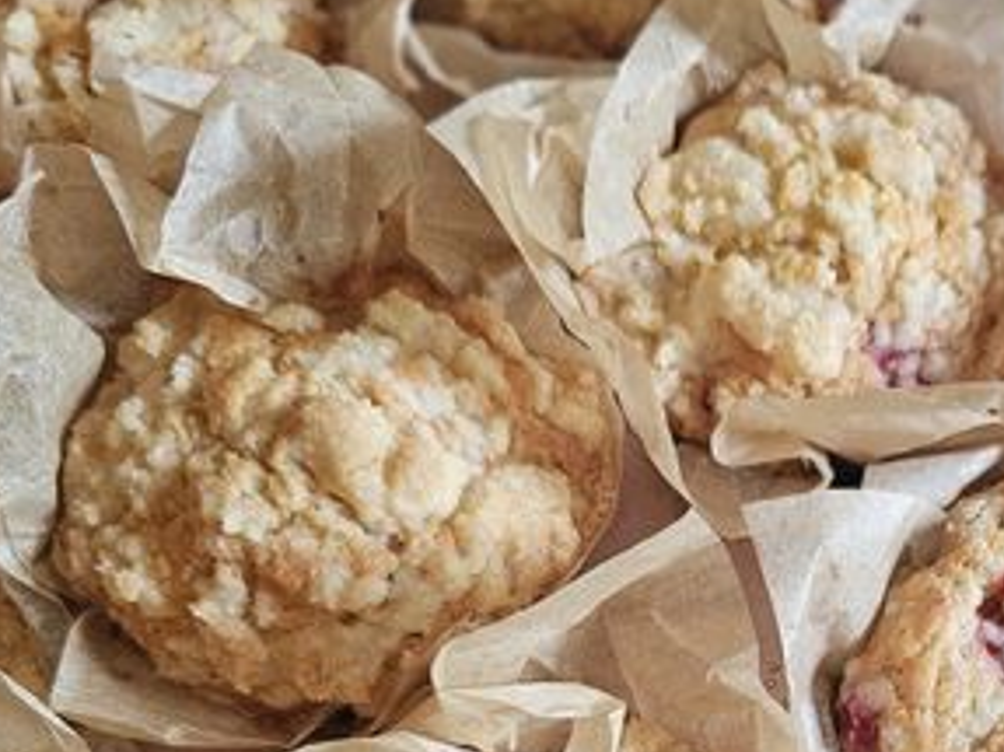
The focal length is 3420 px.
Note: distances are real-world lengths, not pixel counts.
Euclidean point (260, 571)–point (718, 743) ... 3in
range to the baked muffin seen at (327, 484) ... 18in
lens-to-point (260, 571) distance ... 18in
point (383, 585) observed depth ... 18in
point (991, 725) depth ... 19in
distance from the baked muffin seen at (327, 484) to point (991, 725) ... 4in
point (718, 743) distance to camera ... 19in
